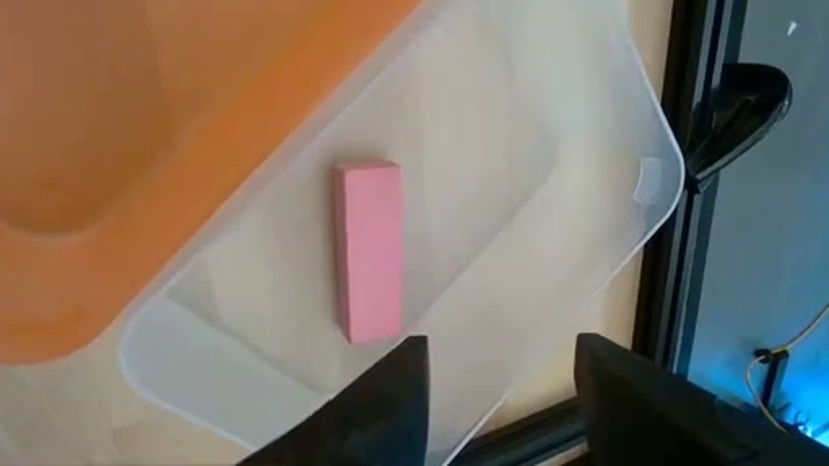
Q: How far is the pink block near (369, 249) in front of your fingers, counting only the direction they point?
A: 11 cm in the pointing direction.
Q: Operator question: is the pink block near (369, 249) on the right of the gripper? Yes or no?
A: No
